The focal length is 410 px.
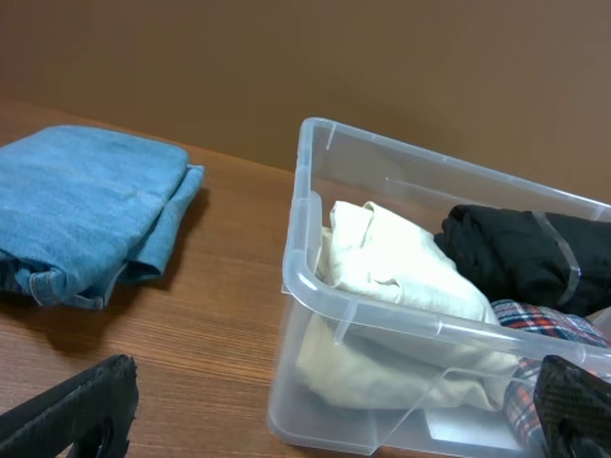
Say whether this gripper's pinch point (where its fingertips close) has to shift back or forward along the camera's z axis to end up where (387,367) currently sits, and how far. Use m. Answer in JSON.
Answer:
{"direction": "forward", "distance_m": 0.120}

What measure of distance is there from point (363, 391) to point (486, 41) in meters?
0.480

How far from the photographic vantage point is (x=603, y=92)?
539 millimetres

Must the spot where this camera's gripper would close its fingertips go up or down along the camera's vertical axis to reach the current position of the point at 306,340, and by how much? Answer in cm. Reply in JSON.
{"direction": "down", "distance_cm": 2.2}

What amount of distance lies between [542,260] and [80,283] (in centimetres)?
35.9

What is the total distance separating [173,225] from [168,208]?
0.021m

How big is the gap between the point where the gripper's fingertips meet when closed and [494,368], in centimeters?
15.6

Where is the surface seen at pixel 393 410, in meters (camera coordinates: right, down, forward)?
(0.052, 0.107, 0.239)

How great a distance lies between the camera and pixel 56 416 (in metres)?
0.073

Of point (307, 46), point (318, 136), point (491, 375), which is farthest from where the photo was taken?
point (307, 46)

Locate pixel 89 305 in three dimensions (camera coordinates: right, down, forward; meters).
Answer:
(-0.151, 0.054, 0.303)

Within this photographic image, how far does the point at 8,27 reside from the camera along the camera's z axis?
522 mm

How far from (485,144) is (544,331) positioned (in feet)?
1.141

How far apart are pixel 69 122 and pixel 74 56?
0.082 m

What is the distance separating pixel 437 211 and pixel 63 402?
0.415 meters

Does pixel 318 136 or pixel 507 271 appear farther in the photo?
pixel 318 136

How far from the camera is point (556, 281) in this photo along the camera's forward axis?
1.098ft

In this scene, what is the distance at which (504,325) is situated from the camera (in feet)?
1.074

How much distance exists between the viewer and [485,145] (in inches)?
23.11

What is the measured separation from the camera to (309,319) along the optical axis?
0.199 meters

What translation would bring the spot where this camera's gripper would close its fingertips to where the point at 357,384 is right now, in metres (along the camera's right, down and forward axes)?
(0.021, 0.052, 0.130)

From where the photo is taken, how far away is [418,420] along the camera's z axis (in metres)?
0.251

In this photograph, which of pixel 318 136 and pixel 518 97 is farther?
pixel 518 97

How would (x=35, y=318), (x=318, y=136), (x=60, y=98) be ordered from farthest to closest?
(x=60, y=98) → (x=318, y=136) → (x=35, y=318)

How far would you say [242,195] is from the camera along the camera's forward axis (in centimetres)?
51.6

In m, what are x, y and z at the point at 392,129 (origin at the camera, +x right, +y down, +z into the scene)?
(0.124, -0.142, 0.578)

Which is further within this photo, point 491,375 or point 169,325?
point 169,325
